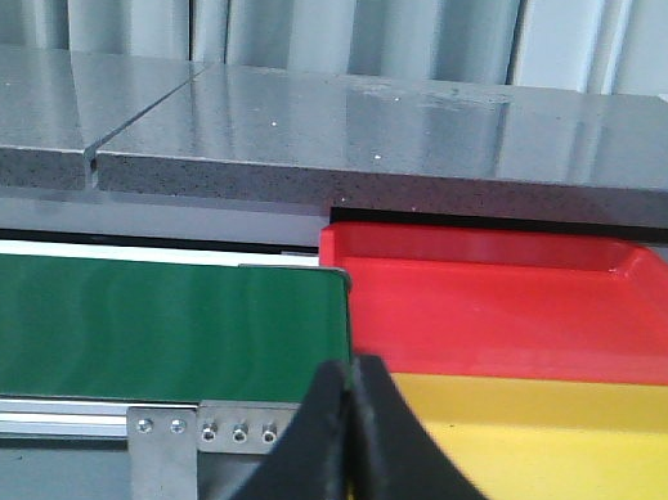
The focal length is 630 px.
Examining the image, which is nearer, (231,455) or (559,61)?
(231,455)

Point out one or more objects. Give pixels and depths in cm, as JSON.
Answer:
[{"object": "red tray", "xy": [518, 307], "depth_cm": 55.8}, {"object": "yellow tray", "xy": [608, 468], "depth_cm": 37.9}]

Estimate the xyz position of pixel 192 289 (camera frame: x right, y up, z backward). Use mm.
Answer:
(-91, -26, -411)

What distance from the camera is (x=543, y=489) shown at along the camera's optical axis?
0.361 m

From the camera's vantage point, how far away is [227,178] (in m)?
0.592

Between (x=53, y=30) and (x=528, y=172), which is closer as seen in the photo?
(x=528, y=172)

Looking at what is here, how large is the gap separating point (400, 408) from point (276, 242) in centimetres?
54.9

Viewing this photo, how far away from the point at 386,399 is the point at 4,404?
0.882ft

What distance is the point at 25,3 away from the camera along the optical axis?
116.7cm

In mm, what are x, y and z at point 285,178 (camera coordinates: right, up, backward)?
(-46, 67, -591)

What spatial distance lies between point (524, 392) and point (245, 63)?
950 mm

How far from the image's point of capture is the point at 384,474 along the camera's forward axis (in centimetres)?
7.6

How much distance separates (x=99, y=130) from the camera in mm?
654

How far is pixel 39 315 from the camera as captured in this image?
1.221 feet

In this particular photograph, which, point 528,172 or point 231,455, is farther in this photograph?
point 528,172

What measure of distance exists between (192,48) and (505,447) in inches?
39.91

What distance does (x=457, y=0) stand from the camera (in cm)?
117.0

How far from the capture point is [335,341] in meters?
0.365
